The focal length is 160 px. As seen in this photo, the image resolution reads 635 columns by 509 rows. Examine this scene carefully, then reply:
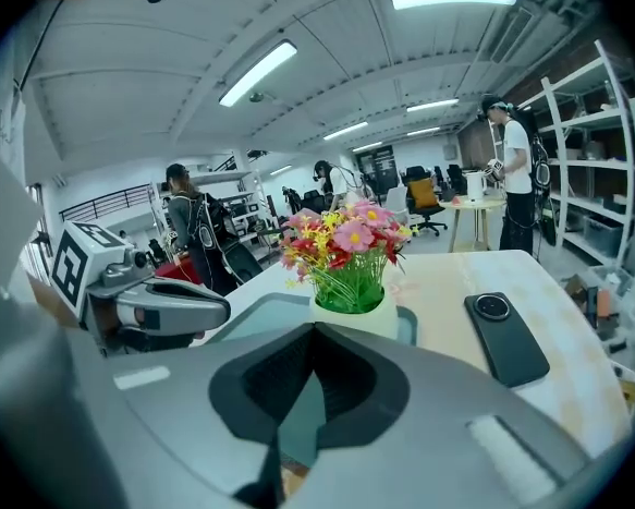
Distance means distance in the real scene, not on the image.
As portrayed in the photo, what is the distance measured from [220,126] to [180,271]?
298.3 centimetres

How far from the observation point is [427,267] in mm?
352

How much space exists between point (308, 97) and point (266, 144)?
1.867m

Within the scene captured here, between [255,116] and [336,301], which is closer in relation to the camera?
[336,301]

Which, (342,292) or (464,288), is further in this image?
(464,288)

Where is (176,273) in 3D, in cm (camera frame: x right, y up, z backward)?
(-137.6, -20.1, -133.4)

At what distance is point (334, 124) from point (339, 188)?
3.642 meters

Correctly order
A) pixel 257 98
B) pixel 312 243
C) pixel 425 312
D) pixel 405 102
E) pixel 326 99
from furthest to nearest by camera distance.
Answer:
1. pixel 405 102
2. pixel 326 99
3. pixel 257 98
4. pixel 425 312
5. pixel 312 243

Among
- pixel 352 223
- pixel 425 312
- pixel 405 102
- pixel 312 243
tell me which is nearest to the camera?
pixel 352 223

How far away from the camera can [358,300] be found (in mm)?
189

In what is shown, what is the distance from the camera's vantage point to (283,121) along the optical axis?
10.010ft

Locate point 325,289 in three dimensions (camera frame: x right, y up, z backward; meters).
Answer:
(0.010, -0.044, -0.206)

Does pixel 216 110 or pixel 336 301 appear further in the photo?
pixel 216 110

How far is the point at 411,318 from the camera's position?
0.233 m

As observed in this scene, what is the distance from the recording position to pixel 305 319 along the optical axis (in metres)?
0.306

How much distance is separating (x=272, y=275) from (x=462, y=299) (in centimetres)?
52.6

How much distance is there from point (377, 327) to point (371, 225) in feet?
0.394

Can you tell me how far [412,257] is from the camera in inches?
16.37

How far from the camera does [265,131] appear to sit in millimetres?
3274

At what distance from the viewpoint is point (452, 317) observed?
0.210 metres

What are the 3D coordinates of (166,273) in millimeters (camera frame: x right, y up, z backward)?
(-1454, -200, -1260)

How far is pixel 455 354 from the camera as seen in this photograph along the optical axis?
15.7 cm

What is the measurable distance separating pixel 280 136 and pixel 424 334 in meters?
5.100
